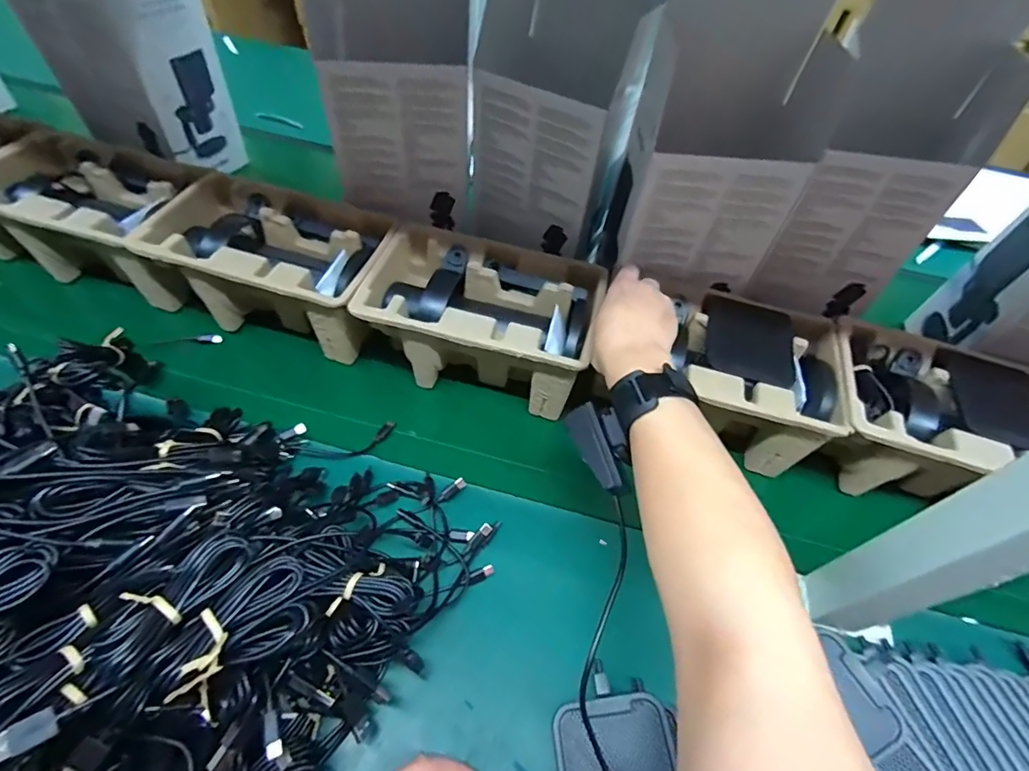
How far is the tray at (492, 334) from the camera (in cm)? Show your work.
Opposite edges: (348, 302), (589, 362)
Real size: about 25.9 cm
Size in the image = sqrt((589 - 348)^2 + (362 - 302)^2) = 248 px
Focal length: about 490 px
Distance from the camera = focal length * real size / size in the image = 490 * 25.9 / 248 = 51.2 cm
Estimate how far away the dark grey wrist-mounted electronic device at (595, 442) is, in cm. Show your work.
Opposite edges: (574, 408), (619, 493)
Real size: about 7.2 cm
Size in the image = sqrt((619 - 574)^2 + (493 - 408)^2) = 96 px
Distance from the camera = focal length * real size / size in the image = 490 * 7.2 / 96 = 36.8 cm
